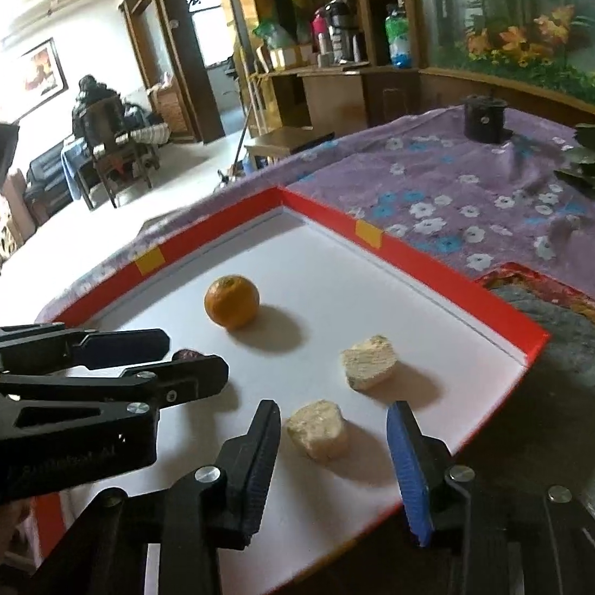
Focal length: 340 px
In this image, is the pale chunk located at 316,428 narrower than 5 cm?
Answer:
yes
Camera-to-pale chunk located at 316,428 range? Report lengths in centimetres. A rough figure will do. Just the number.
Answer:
13
